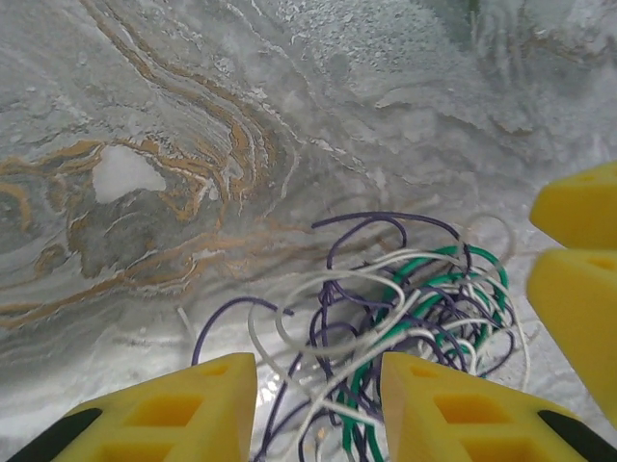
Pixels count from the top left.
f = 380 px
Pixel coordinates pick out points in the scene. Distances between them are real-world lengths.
| point-to-point distance the point at (78, 134)–the point at (579, 104) | 29.5 cm |
| line length the point at (68, 328) to the point at (120, 356) | 1.8 cm |
| camera proximity the point at (579, 104) vs the point at (78, 134) | the point at (78, 134) |
